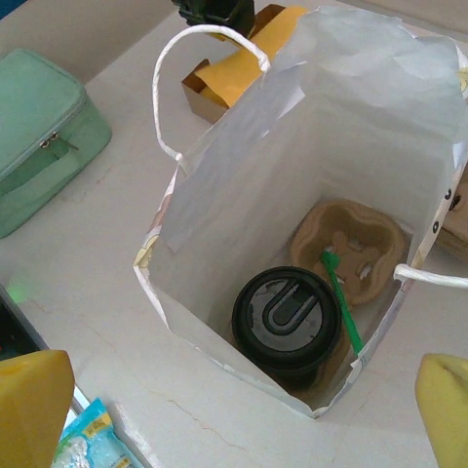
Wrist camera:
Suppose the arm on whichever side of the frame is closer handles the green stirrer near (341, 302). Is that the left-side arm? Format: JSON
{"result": "no"}
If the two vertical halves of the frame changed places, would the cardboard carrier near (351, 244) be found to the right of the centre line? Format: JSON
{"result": "no"}
